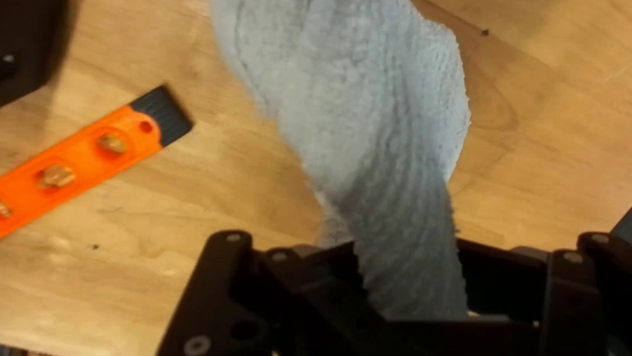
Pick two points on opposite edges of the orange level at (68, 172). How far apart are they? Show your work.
Actual span: about 4.3 cm
Opposite edges: (53, 145), (80, 194)
Span in the image = sqrt((80 - 53)^2 + (194 - 145)^2) = 56 px
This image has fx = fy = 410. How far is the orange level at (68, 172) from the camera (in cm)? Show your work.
Distance = focal length * actual span / span in the image = 410 * 4.3 / 56 = 31.5 cm
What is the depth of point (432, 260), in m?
0.111
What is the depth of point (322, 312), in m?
0.089
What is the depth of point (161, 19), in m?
0.291
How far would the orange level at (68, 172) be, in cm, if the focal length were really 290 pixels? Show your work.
Distance = focal length * actual span / span in the image = 290 * 4.3 / 56 = 22.3 cm
